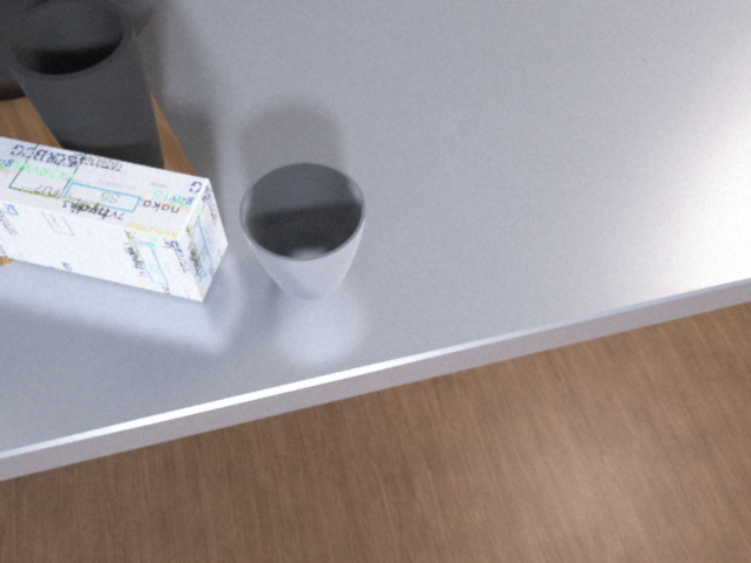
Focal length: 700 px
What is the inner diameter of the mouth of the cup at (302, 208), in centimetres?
5cm
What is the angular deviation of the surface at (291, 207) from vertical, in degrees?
12°
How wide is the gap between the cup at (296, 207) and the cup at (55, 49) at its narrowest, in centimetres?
7cm
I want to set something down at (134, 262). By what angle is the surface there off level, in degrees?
90°
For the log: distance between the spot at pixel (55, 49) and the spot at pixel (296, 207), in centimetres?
14cm
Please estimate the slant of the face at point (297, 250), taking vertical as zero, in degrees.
90°
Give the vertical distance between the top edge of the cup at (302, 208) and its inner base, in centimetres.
5cm
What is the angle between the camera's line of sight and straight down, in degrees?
32°
